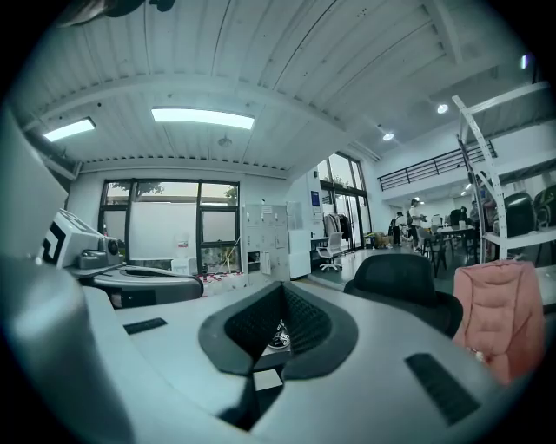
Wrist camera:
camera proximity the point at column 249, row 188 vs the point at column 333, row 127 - The point at column 333, row 127.
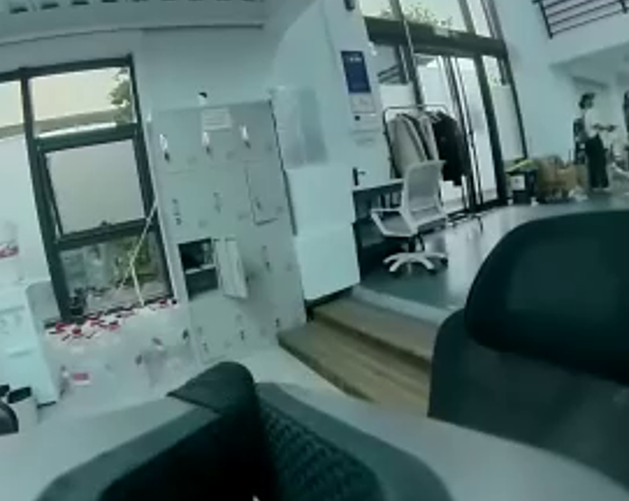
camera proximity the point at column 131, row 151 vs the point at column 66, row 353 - The point at column 66, row 353.
